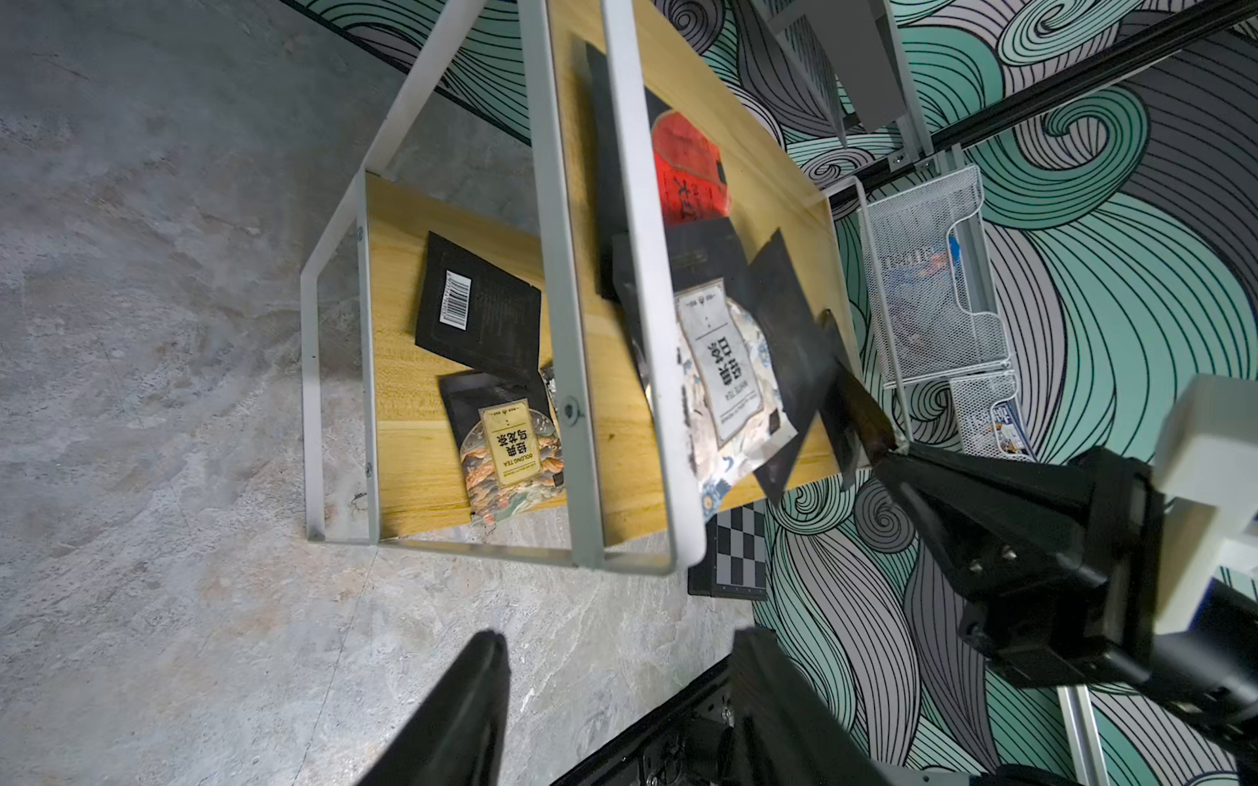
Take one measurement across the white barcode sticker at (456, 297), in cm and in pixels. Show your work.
Real span ~ 3.4 cm
Edges: (452, 326), (460, 275)
Apparent span = sqrt((460 - 452)**2 + (326 - 275)**2) = 52 px
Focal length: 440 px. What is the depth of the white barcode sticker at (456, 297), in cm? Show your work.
Depth = focal length * real span / apparent span = 440 * 3.4 / 52 = 28.8 cm
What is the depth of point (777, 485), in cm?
19.2
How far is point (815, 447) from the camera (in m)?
0.237
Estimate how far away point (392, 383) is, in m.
0.249
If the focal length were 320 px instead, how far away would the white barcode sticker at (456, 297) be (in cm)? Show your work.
Depth = focal length * real span / apparent span = 320 * 3.4 / 52 = 20.9 cm
